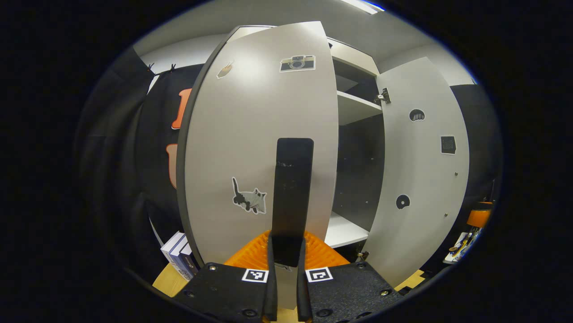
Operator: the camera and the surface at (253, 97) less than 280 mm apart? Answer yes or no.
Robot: Yes.
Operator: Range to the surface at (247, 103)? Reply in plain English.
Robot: That's 165 mm.
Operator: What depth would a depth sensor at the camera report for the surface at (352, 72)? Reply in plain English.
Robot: Roughly 350 mm.
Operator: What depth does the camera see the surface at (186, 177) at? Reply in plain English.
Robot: Approximately 169 mm.
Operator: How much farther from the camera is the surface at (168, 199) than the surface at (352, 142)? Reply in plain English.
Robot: 104 mm more distance.
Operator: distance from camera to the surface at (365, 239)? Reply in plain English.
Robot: It's 350 mm away.
